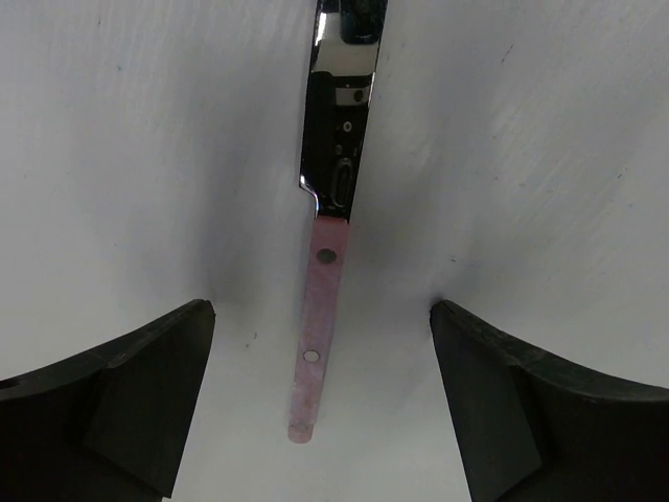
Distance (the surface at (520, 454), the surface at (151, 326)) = 9 centimetres.
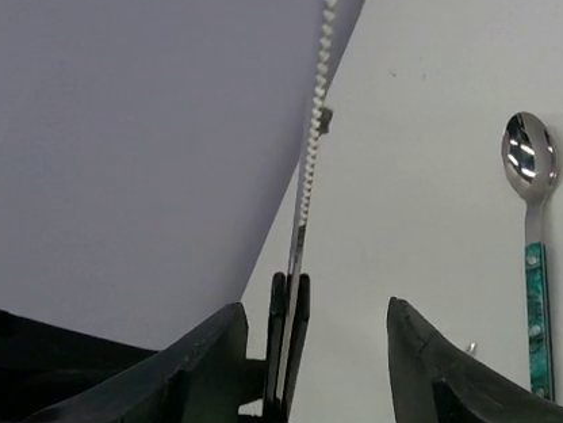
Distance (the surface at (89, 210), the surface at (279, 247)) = 22 centimetres.
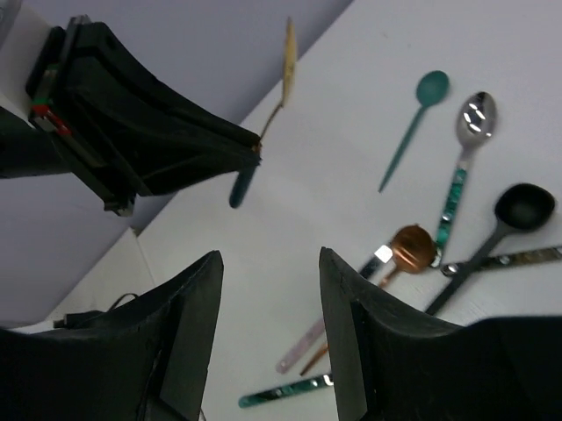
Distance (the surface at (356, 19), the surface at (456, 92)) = 27 centimetres.
